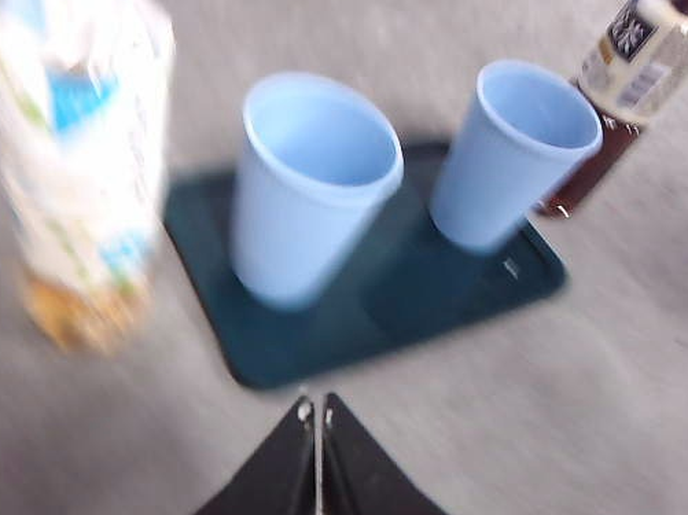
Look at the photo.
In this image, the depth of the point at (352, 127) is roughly 344 mm.
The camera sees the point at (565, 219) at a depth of 522 mm.
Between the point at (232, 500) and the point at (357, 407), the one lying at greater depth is the point at (357, 407).
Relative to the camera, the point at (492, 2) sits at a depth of 719 mm.
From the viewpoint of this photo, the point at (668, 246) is 544 mm away.
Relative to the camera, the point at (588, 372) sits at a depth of 424 mm.
